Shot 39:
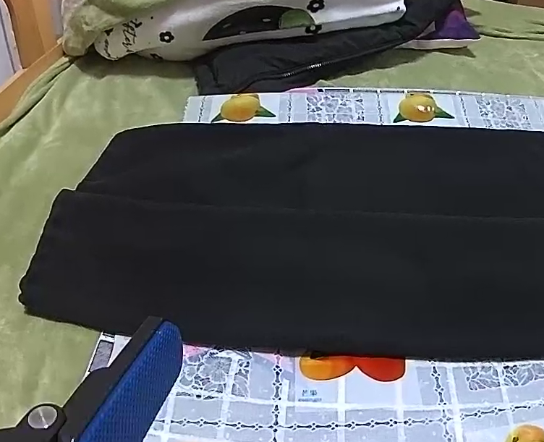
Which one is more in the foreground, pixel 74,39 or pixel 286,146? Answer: Pixel 286,146
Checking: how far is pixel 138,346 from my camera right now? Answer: 10.4 cm
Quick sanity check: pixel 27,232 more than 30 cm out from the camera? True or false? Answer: True
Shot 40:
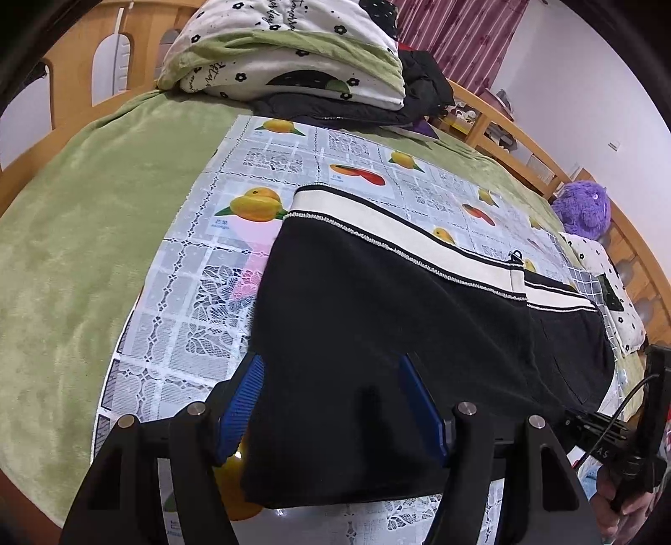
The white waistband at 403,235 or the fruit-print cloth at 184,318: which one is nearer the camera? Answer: The fruit-print cloth
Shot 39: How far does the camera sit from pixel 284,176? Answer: 49.7 cm
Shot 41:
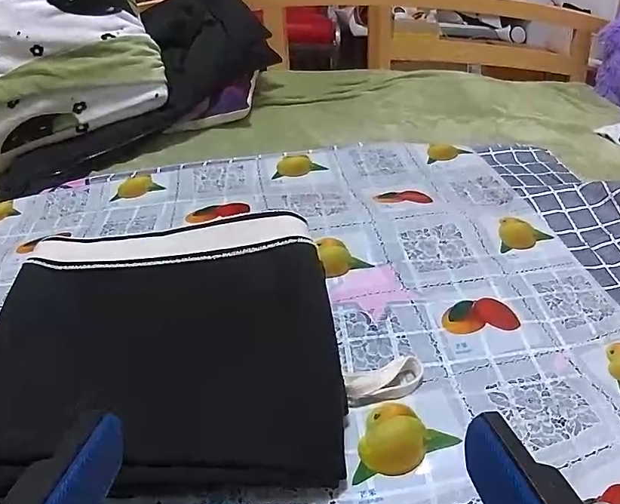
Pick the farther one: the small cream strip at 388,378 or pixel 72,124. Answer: Pixel 72,124
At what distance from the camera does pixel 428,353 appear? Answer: 40.3 cm
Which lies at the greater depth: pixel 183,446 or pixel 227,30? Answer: Pixel 227,30
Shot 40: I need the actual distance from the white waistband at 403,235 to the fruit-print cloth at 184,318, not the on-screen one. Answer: 20.1 cm
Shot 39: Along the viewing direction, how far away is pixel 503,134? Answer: 51.9 cm
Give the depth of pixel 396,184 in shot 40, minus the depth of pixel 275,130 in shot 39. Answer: -18.5 cm
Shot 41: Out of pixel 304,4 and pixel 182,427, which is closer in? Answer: Pixel 182,427
